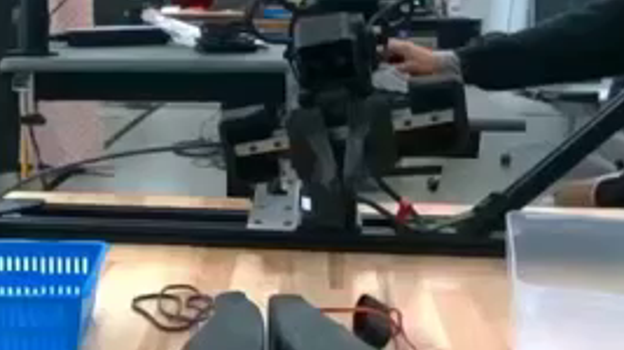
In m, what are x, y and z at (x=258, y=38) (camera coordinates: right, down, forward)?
(-0.093, -0.223, 1.247)

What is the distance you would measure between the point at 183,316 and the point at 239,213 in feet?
0.739

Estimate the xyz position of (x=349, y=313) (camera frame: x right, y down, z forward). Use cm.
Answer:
(2.8, 11.4, 62.9)

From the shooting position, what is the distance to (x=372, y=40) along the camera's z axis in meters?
0.628

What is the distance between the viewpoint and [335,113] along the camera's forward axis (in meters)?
0.599

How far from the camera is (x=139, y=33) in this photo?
4.346ft

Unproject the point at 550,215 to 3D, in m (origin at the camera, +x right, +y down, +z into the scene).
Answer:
(0.208, 0.037, 0.714)

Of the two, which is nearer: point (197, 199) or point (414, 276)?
point (414, 276)

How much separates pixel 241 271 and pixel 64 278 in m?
0.174

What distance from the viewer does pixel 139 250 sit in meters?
0.750

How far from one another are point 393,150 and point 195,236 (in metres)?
0.269

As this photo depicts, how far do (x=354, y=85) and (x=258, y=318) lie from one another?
0.512 meters

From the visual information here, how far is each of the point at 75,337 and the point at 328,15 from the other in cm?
30.7

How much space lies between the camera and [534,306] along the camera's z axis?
0.541 meters

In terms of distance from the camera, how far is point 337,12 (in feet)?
1.981

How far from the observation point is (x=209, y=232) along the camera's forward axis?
772 mm

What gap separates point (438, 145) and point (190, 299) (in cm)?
24.1

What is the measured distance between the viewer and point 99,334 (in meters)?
0.570

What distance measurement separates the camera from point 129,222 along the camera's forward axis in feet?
2.588
